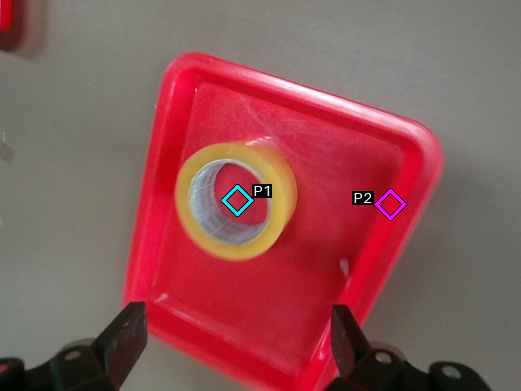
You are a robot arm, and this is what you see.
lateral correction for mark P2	right
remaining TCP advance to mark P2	13.4 cm
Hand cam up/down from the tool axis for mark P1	up
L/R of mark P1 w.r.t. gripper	left
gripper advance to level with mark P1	18.8 cm
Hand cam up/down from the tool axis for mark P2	up
